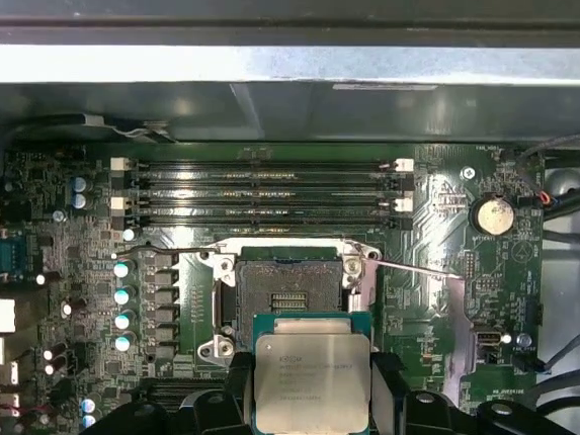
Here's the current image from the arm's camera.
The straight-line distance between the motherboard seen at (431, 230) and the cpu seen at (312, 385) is 11.8 cm.
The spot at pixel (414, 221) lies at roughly 22.6 cm from the camera.
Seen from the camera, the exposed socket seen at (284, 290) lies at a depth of 22.5 cm.
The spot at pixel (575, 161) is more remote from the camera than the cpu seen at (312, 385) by 8.8 cm.
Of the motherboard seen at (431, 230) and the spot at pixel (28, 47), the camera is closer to the spot at pixel (28, 47).
